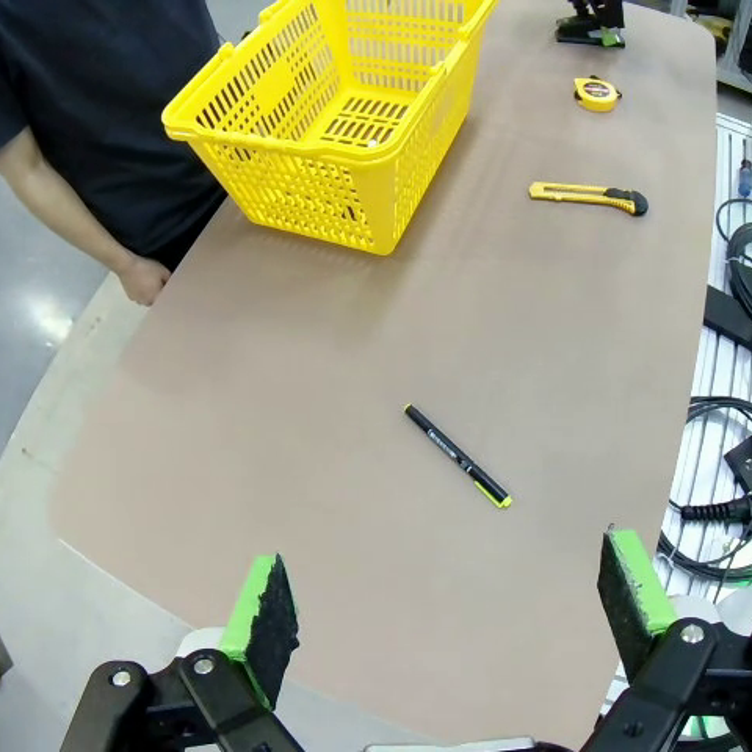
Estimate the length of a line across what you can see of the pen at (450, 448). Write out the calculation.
True size ≈ 13.3 cm
Opposite edges: (407, 405), (508, 506)
Apparent size = √((508 − 407)² + (506 − 405)²) = 143 px
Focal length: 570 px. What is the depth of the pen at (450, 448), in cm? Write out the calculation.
Depth = focal length × true size / apparent size = 570 × 13.3 / 143 = 53.0 cm
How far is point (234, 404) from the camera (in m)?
0.559
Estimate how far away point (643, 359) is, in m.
0.546
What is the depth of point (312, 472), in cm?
52.3
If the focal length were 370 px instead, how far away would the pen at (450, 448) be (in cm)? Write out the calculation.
Depth = focal length × true size / apparent size = 370 × 13.3 / 143 = 34.4 cm
